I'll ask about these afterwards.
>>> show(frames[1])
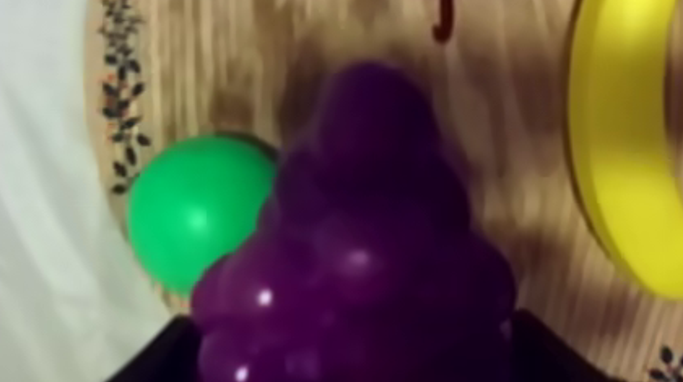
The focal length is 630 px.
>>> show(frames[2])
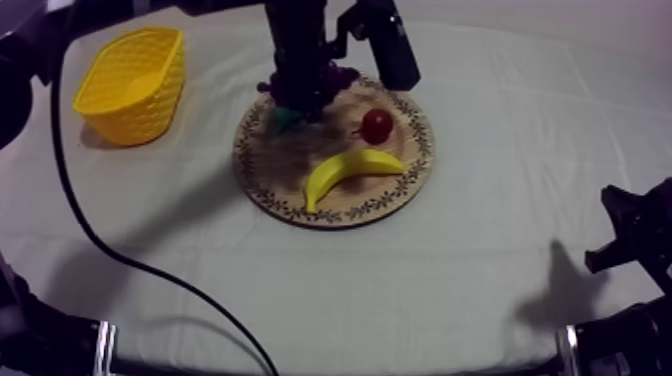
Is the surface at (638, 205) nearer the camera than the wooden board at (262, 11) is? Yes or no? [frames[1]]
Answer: yes
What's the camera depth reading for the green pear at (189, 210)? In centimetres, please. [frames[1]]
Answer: 22.6 centimetres
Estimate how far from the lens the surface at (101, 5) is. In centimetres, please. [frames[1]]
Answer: 26.6 centimetres
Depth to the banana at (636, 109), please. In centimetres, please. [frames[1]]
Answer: 18.9 centimetres
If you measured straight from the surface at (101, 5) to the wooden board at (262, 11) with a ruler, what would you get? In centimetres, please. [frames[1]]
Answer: 7.9 centimetres
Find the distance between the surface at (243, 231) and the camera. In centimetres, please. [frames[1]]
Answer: 22.8 centimetres
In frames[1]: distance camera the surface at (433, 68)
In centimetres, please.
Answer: 23.9 centimetres
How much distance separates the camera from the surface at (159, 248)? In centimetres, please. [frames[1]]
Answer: 23.3 centimetres
